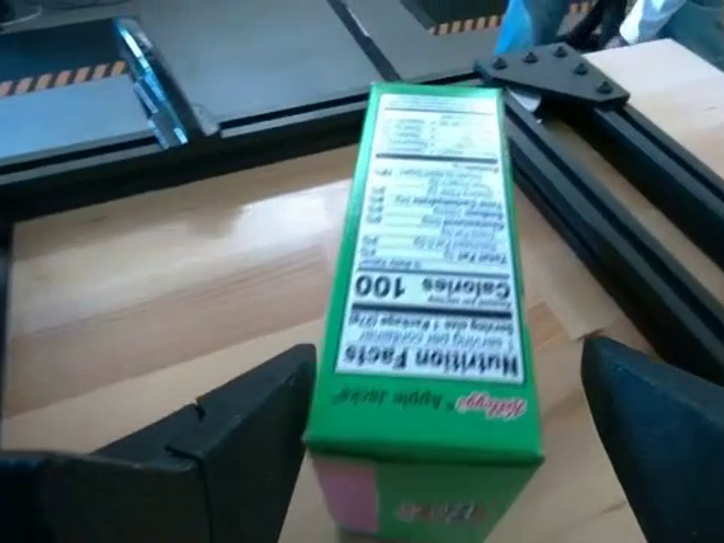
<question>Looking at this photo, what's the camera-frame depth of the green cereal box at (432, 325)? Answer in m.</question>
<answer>0.10 meters</answer>
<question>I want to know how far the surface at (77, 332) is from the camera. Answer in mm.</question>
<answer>194 millimeters</answer>
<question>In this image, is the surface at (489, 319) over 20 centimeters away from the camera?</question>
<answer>no</answer>
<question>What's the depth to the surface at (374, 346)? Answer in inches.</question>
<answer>4 inches</answer>
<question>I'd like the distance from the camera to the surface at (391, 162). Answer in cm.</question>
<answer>13 centimeters</answer>
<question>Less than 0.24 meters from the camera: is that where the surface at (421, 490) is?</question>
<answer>yes</answer>
